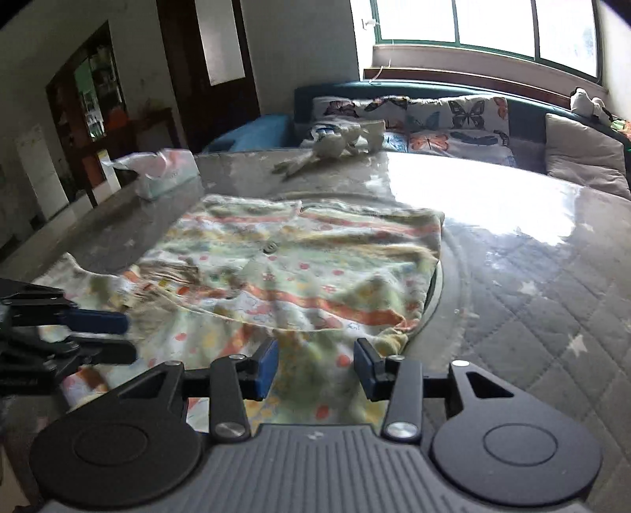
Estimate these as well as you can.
Compute the depth of pixel (x=144, y=230) in camera coordinates. Report lengths in cm. A rough figure will do.
39

What's the extra depth of pixel (x=75, y=236) beyond pixel (x=500, y=208) in cm? A rough figure will do.
12

At what distance from the camera does pixel (x=318, y=261) appear in cm? A rough figure will do.
28

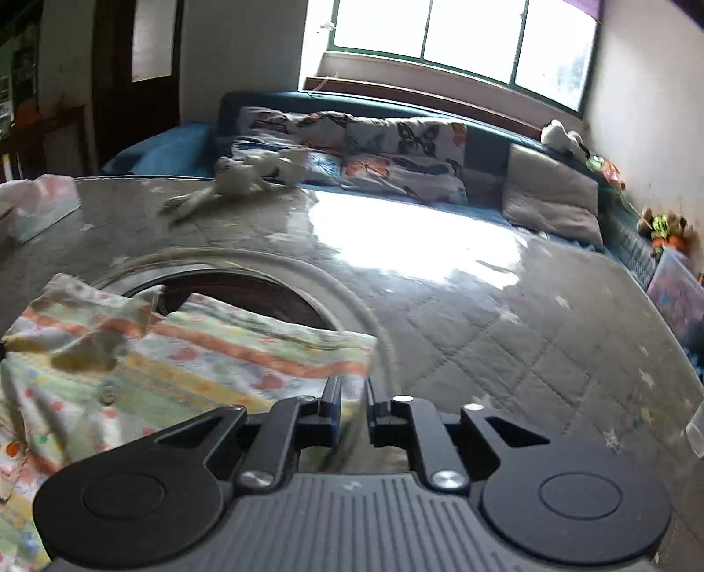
Compute the depth of pixel (x=267, y=357) in camera coordinates. Report lengths in cm. A rough figure will do.
22

What's the extra depth of pixel (x=288, y=75) beyond pixel (x=250, y=236) in cm? A rough figure will do.
111

At what distance from the camera does pixel (x=419, y=306) appear in cm? A rough figure will do.
28

